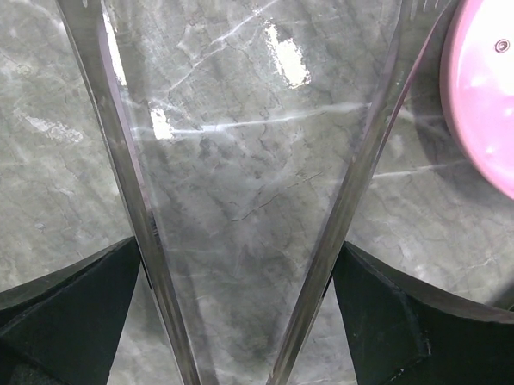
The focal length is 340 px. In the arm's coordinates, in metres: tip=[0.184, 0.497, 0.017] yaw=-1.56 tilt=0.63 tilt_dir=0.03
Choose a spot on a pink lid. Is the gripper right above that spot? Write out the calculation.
Pink lid: at (478, 52)
Where the gripper would land: (233, 244)
Error right in the image ≈ 0.093 m
Error up in the image ≈ 0.079 m
Image right, in the arm's axes = (cos(yaw), sin(yaw)) = (cos(-1.56), sin(-1.56)) = (0.011, -1.000)
Image up, in the arm's axes = (-sin(yaw), cos(yaw)) = (1.000, 0.011)
Move = error right × image right + error up × image up = 0.093 × (0.011, -1.000) + 0.079 × (1.000, 0.011) = (0.080, -0.092) m
Goal = tip + move = (0.184, 0.497) + (0.080, -0.092) = (0.264, 0.405) m
Length of the move = √(0.080² + (-0.092)²) = 0.122 m
Lined up (within 0.02 m)? 0.122 ≥ 0.02, so no
